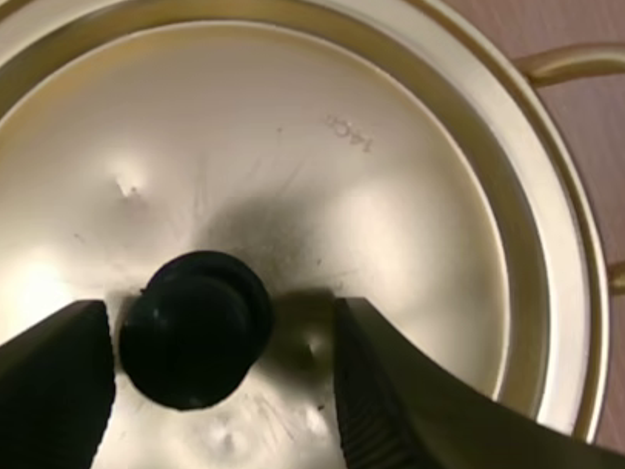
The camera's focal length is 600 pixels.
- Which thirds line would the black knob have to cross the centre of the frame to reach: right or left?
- Right.
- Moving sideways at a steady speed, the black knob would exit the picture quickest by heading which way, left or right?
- Left.
